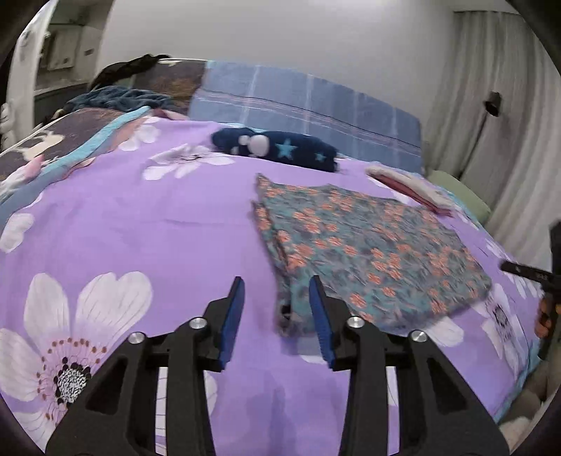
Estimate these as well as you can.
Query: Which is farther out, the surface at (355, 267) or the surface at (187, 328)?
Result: I think the surface at (355, 267).
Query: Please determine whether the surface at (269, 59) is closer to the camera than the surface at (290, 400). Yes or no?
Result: No
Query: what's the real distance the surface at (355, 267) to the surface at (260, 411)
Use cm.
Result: Close to 17.6 centimetres.
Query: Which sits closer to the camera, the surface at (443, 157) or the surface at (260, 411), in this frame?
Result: It's the surface at (260, 411).
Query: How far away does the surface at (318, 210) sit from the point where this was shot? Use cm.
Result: Looks like 32.5 centimetres.
